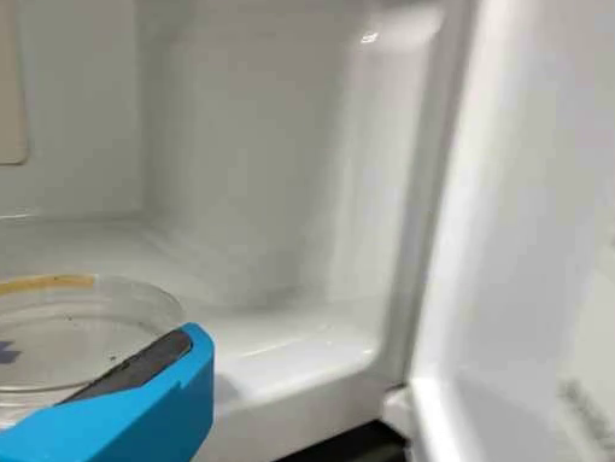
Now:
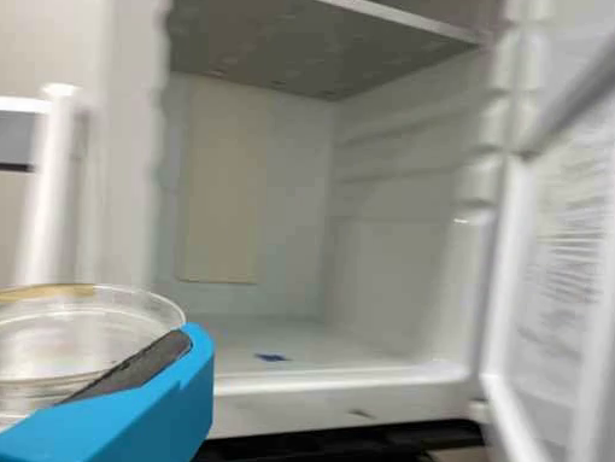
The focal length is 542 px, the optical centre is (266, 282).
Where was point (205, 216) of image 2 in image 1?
out of view
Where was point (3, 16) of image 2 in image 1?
out of view
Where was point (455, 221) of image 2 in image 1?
[364, 41]
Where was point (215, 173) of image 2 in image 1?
out of view
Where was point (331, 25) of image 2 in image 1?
out of view
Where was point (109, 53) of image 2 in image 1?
out of view
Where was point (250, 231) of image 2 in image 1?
out of view
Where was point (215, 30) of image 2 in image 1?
out of view
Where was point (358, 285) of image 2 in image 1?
[200, 162]
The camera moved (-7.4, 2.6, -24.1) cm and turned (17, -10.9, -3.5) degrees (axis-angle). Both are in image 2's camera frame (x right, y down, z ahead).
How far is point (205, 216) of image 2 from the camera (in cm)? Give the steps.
Same point in image 1: out of view, so can't triangulate
Estimated depth ≈ 61.6 cm
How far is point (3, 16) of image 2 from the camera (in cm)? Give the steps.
Same point in image 1: out of view, so can't triangulate
Estimated depth ≈ 64.6 cm
